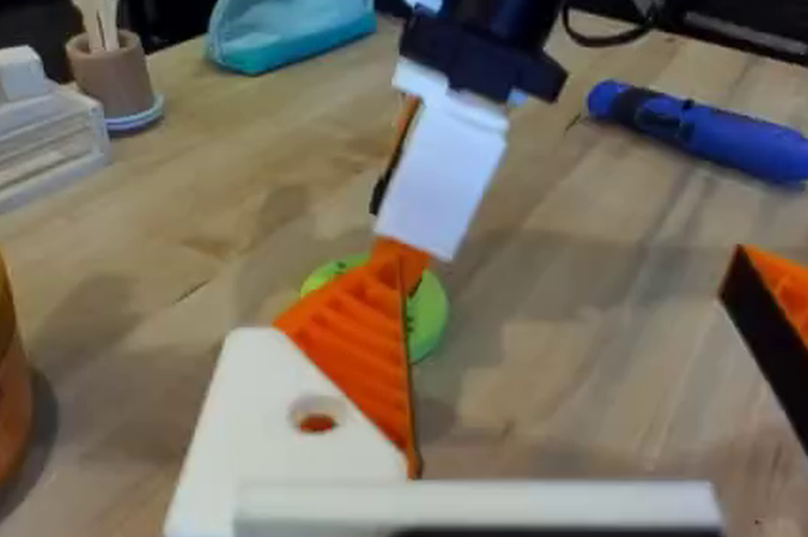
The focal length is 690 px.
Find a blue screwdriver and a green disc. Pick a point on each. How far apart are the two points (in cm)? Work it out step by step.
Blue screwdriver: at (737, 140), depth ≈ 58.3 cm
Green disc: at (430, 301), depth ≈ 41.1 cm
Gap in the image plane ≈ 29.3 cm
Depth gap = 58.3 - 41.1 = 17.2 cm
Straight-line distance = sqrt(gap in the image plane^2 + depth gap^2) = sqrt(29.3^2 + 17.2^2) = 34.0 cm
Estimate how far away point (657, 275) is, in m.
0.477
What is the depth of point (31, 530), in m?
0.298
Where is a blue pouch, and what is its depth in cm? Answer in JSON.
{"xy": [296, 6], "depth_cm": 72.0}
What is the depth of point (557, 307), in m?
0.442
